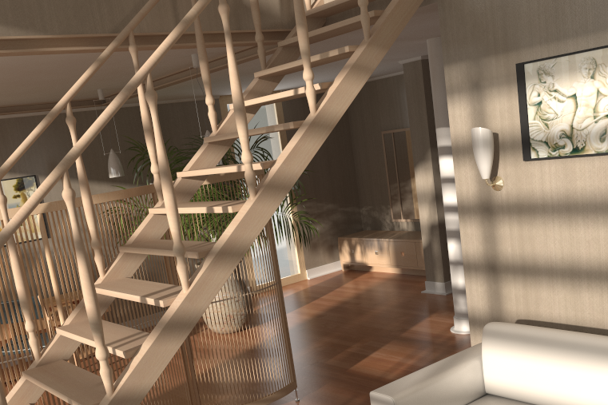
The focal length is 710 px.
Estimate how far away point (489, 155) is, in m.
3.715
